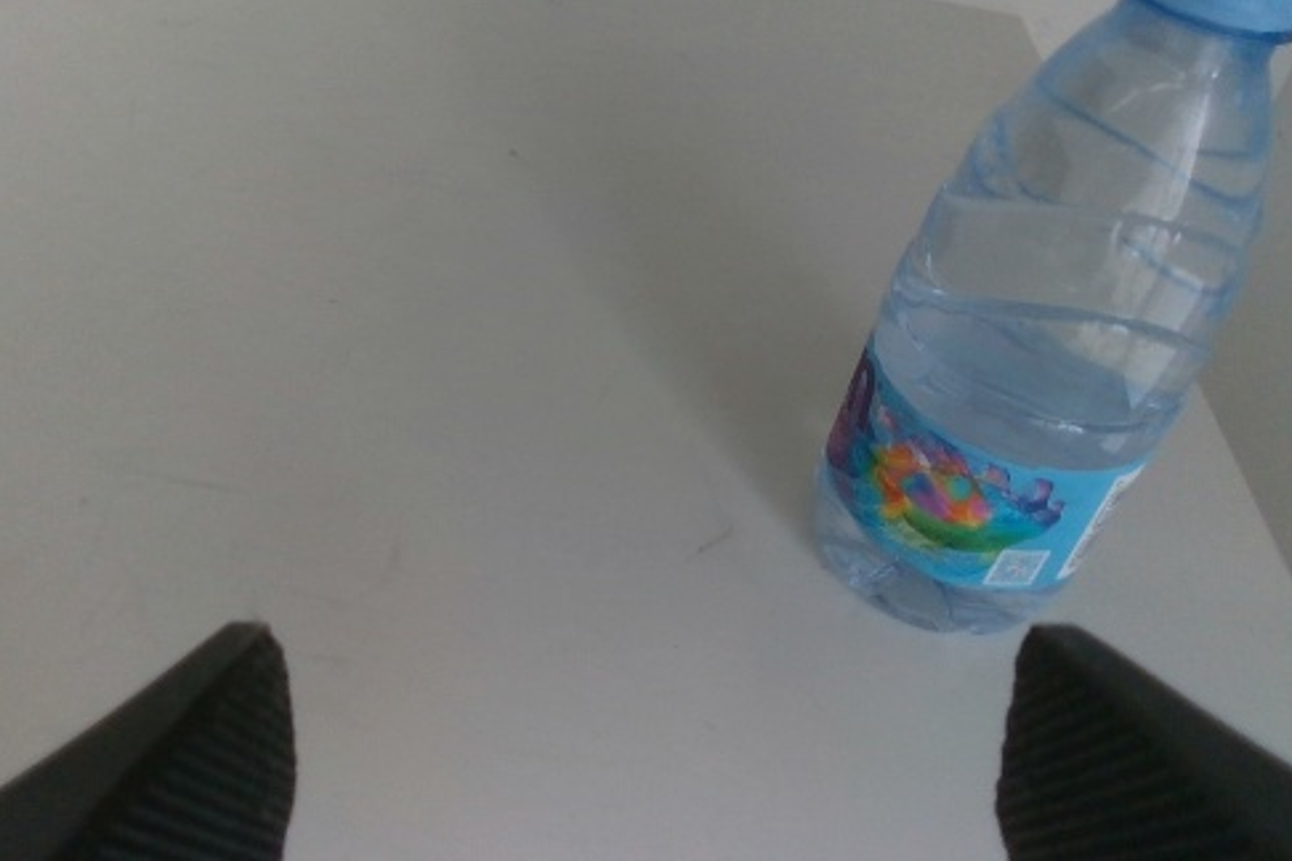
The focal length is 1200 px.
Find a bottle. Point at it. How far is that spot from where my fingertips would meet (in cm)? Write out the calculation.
Where the fingertips would meet: pixel (659, 699), depth ~ 11.9 cm
Bottle: pixel (1067, 277), depth ~ 22.9 cm
Ahead = object depth - fingertip depth = 22.9 - 11.9 = 11.0 cm
Right of the fingertips ~ 8.3 cm
Down from the fingertips ~ -5.1 cm
Distance = sqrt(ahead**2 + right**2 + down**2) = sqrt(11.0**2 + 8.3**2 + (-5.1)**2) = 14.7 cm
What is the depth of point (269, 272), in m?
0.348
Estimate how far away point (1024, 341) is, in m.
0.236
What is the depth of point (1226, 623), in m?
0.312
